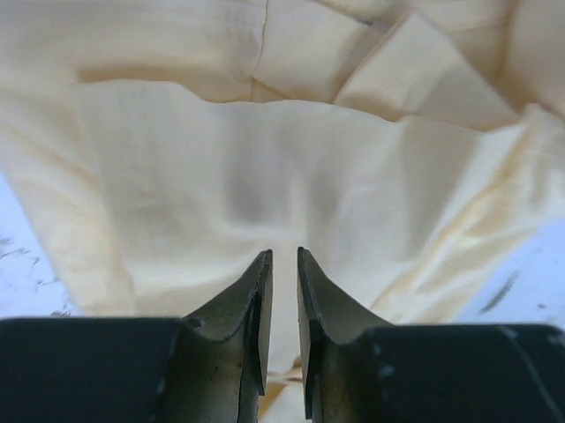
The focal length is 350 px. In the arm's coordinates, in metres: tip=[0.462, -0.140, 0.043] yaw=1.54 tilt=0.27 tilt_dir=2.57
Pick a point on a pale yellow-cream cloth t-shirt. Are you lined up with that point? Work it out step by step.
Pale yellow-cream cloth t-shirt: pixel (183, 137)
Where the gripper would land: (278, 227)
Offset right in the image: about -0.035 m
Offset up in the image: about 0.047 m
Image right, in the arm's axes = (cos(yaw), sin(yaw)) = (cos(1.54), sin(1.54)) = (0.031, 1.000)
Image up, in the arm's axes = (-sin(yaw), cos(yaw)) = (-1.000, 0.031)
Move = offset right * image right + offset up * image up = -0.035 * (0.031, 1.000) + 0.047 * (-1.000, 0.031) = (-0.048, -0.034) m
Goal = tip + move = (0.462, -0.140) + (-0.048, -0.034) = (0.414, -0.174) m
Distance to move = sqrt((-0.048)^2 + (-0.034)^2) = 0.059 m
Lined up (within 0.02 m)? 0.059 >= 0.02, so no
